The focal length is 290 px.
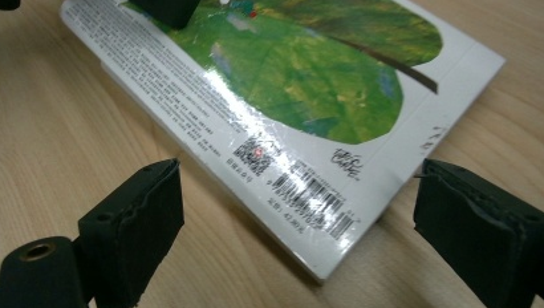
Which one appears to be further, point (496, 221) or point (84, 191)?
point (84, 191)

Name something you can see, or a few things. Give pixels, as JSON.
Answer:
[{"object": "book", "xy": [292, 75]}]

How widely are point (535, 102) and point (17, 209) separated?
251 millimetres

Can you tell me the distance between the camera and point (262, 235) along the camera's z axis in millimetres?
120

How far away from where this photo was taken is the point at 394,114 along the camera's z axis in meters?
0.134

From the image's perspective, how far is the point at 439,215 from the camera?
0.081 meters

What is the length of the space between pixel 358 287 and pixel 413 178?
0.173 ft

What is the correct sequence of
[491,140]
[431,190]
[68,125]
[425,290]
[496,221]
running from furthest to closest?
[68,125] → [491,140] → [425,290] → [431,190] → [496,221]

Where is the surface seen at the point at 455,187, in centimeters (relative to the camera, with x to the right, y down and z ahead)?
(4.8, 0.9, 7.5)

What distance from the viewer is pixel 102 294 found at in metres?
0.063

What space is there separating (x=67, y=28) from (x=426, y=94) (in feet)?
0.789

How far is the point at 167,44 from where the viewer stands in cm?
16.7

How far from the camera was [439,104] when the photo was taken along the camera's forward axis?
0.134 m

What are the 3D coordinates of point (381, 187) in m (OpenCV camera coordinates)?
(0.046, 0.014, 0.120)

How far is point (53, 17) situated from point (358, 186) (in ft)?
0.818

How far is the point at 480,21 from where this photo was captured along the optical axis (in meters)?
0.160

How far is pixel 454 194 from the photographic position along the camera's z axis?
74 millimetres

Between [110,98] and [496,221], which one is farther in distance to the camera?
[110,98]
